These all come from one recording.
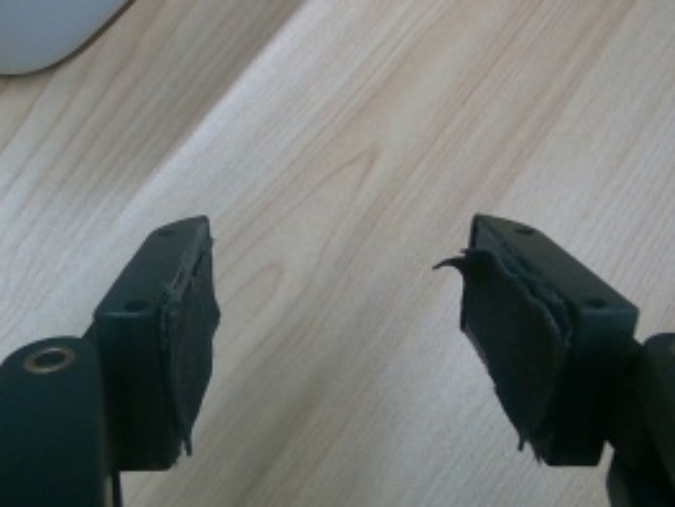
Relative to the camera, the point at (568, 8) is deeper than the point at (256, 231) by 3.6 cm.
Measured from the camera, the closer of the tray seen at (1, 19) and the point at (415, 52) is the tray seen at (1, 19).
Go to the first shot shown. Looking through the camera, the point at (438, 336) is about 16.7 cm away.
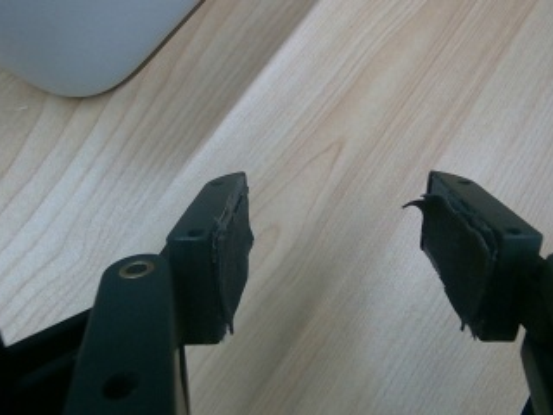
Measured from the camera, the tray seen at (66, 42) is 14.1 cm away.
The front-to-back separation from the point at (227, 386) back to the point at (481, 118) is 2.4 cm.
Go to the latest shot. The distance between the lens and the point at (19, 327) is 15.5 cm.
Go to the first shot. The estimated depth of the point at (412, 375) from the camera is 16.3 cm.
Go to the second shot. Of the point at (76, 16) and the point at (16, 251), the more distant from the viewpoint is the point at (16, 251).
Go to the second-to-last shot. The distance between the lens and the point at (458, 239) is 17.6 cm.
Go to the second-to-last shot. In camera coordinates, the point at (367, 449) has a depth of 15.6 cm.
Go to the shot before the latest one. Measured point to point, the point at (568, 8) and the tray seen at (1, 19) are 18.4 cm apart.
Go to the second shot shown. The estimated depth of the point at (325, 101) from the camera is 17.5 cm.
